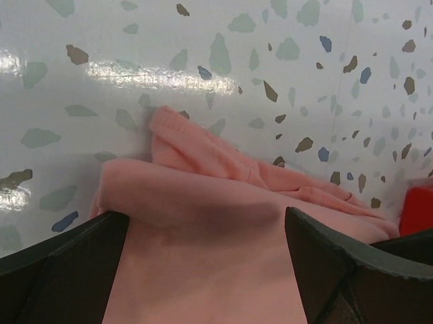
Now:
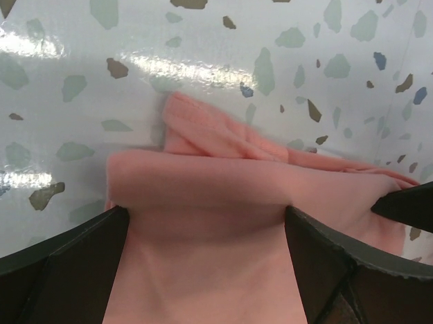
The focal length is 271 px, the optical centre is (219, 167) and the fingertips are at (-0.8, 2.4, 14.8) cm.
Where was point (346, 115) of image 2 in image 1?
[300, 94]
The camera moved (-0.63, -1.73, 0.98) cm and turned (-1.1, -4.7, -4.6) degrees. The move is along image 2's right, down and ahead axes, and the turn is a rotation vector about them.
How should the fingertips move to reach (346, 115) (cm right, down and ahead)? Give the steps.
In image 1: (300, 94)
Lens distortion: small
Without the rotation = (300, 94) rotated by (1.1, 4.7, 4.6) degrees = (331, 94)
Disparity in y = 94 - 115 = -21 px
Pixels from centre = 94 - 167 = -73 px
Depth = (focal length * move down - pixels from centre * move ahead) / disparity = (271 * (-1.73) - (-73) * 0.98) / (-21) = (-468.83 - (-71.54)) / (-21) = -397.29 / (-21) = 18.9 cm
Right of the camera = (x - centre x) * depth / focal length = (346 - 219) * 18.9 / 271 = 8.9 cm
Down from the camera = (y - centre y) * depth / focal length = (115 - 167) * 18.9 / 271 = -3.6 cm
Offset = (right, down, depth) - fingertips = (8.9, -3.6, 18.9) - (-0.8, 2.4, 14.8) = (9.7, -6.0, 4.1) cm
Between the fingers? no
